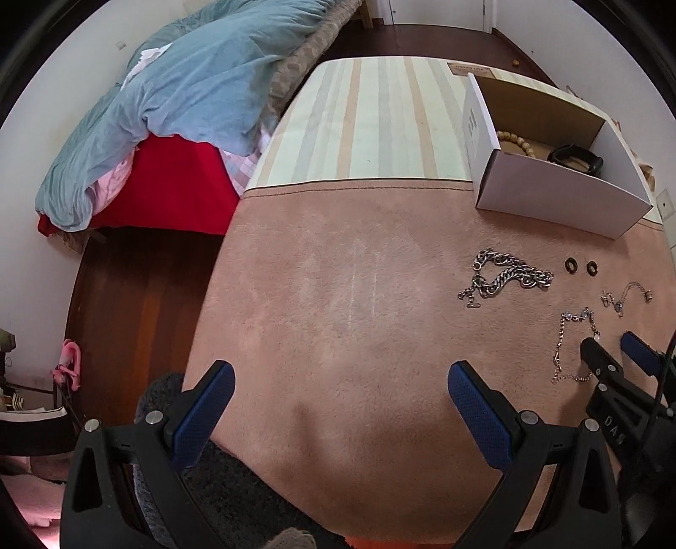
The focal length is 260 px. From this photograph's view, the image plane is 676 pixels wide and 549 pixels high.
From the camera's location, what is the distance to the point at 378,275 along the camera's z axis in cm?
19.1

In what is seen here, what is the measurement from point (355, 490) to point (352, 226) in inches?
8.09

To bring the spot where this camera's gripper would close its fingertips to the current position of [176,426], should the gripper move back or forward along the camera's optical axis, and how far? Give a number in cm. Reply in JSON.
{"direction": "back", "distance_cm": 7.1}

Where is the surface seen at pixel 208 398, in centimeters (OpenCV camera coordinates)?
(-4.8, 4.1, 8.1)

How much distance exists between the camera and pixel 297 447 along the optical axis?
162mm

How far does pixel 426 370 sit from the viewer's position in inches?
6.42

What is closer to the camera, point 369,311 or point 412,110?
point 369,311

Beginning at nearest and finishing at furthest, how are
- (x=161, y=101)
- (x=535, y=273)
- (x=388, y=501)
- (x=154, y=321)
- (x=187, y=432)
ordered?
1. (x=187, y=432)
2. (x=388, y=501)
3. (x=535, y=273)
4. (x=161, y=101)
5. (x=154, y=321)

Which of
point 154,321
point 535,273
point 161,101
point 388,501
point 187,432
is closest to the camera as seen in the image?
point 187,432

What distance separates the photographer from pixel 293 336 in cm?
19.0

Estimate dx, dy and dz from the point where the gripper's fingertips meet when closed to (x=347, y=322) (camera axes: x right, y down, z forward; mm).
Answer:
(6, -9, 55)

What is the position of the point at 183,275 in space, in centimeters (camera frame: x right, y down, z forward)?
(-55.7, -3.9, 80.2)

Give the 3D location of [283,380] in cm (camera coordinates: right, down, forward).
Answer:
(-4.2, 7.0, 18.1)

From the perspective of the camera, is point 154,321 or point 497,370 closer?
point 497,370

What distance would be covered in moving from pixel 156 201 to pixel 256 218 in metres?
0.47

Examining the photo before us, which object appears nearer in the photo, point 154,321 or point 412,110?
point 412,110

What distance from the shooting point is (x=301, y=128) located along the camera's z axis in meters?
0.27

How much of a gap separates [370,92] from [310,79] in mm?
121

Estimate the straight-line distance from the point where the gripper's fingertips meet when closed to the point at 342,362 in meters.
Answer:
0.05

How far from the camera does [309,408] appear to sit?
0.559ft

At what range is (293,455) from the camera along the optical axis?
0.526 feet

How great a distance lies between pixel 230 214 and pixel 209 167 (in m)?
0.13

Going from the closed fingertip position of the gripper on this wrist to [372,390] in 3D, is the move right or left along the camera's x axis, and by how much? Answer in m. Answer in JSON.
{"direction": "right", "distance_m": 0.022}

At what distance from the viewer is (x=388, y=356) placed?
0.563ft

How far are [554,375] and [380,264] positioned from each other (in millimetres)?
166

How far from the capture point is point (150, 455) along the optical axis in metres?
0.04

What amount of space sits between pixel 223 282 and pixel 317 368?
0.382 feet
